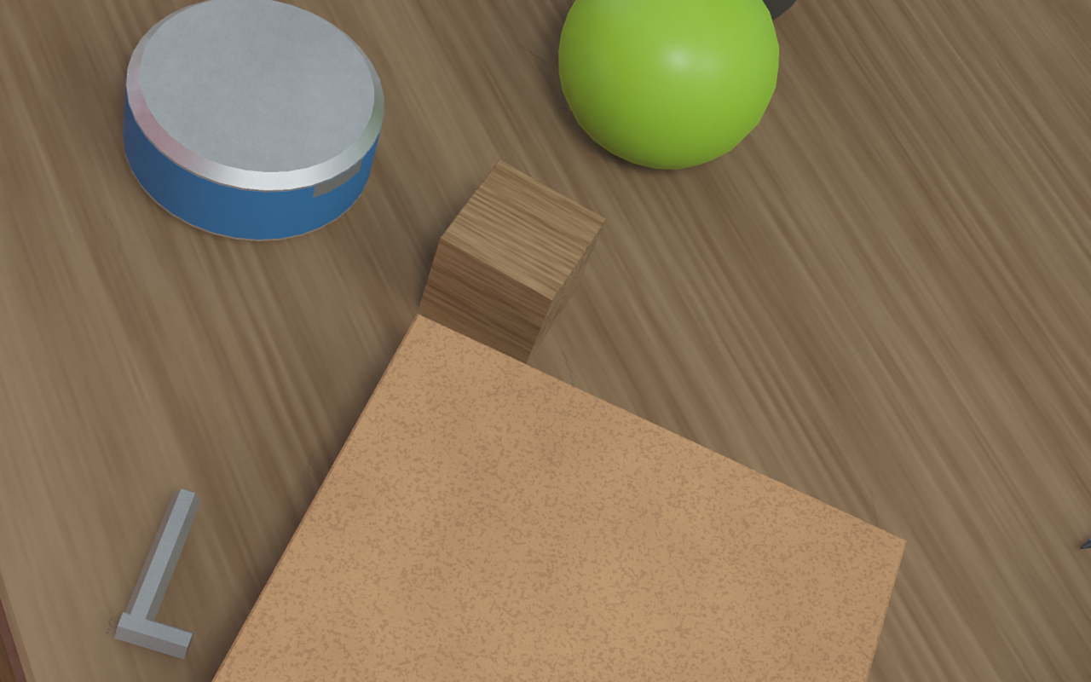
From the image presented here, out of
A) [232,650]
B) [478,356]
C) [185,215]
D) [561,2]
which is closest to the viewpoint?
[232,650]

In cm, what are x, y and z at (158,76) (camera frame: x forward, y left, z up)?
(55.8, 12.6, 8.6)

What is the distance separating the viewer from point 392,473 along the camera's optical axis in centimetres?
48.9

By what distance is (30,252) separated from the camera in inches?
21.64

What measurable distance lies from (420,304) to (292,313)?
42 mm

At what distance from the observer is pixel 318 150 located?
55.6 cm

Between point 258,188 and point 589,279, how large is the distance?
0.122 meters

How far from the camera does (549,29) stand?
2.177ft

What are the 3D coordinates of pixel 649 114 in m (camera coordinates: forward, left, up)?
(0.587, -0.036, 0.077)

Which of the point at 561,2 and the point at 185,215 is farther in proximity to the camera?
the point at 561,2

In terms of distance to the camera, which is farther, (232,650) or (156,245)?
(156,245)

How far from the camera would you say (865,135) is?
2.204 ft

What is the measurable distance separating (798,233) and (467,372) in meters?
0.174

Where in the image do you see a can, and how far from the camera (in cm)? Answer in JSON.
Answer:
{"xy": [251, 118], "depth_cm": 55.7}

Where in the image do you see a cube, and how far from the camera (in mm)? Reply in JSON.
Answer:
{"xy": [510, 262], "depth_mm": 542}

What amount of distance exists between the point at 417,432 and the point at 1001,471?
0.715 feet

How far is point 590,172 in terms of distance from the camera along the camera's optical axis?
62.7 cm

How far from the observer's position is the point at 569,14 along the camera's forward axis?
608 millimetres

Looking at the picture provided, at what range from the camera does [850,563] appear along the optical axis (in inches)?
20.03
